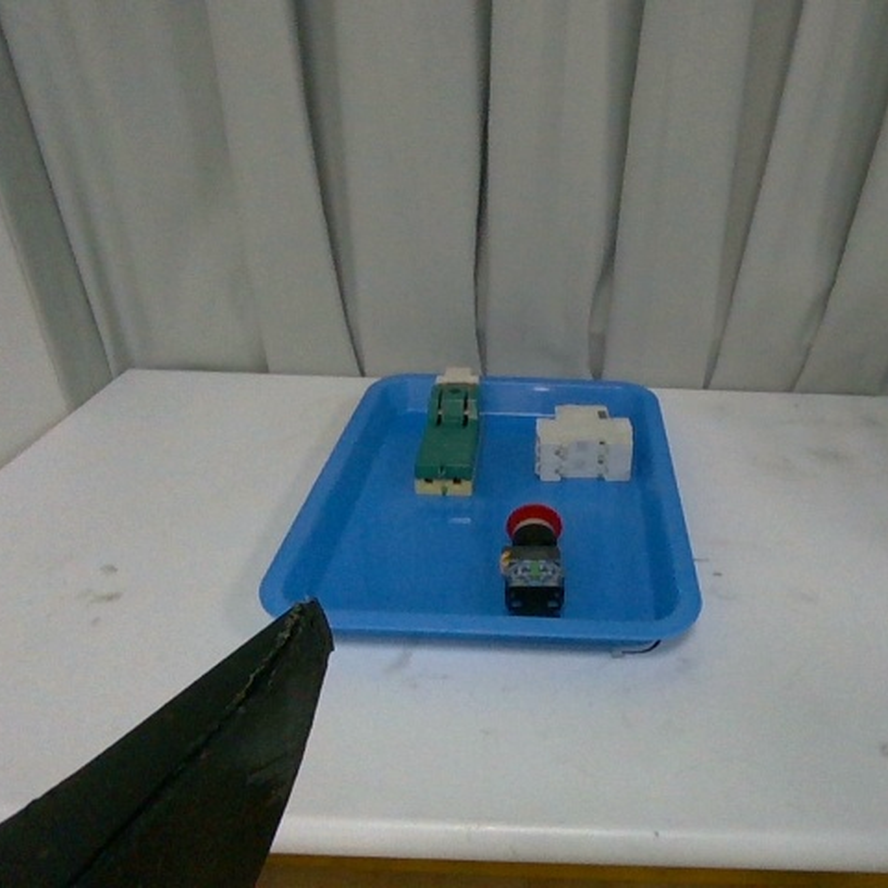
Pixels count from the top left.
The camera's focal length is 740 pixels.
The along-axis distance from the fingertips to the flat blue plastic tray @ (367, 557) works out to 326 mm.
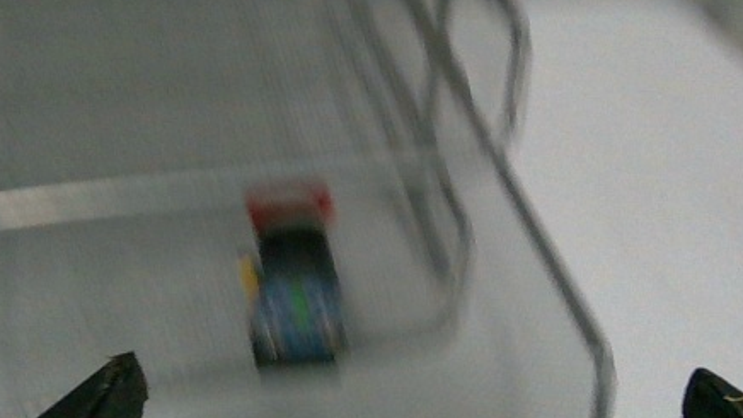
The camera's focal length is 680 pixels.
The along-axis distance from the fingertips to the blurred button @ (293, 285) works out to 147 mm.
